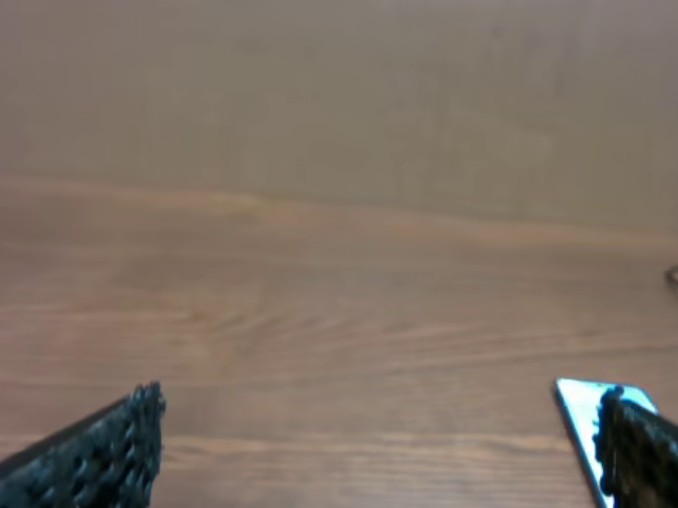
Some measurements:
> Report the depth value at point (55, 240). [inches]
approximately 18.8 inches
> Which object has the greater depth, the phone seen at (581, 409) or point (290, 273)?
point (290, 273)
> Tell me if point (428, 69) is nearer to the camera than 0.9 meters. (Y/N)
Y
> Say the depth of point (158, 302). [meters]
approximately 0.406 meters
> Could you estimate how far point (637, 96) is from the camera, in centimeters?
approximately 56.7 centimeters
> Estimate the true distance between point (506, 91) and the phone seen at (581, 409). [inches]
approximately 16.0 inches
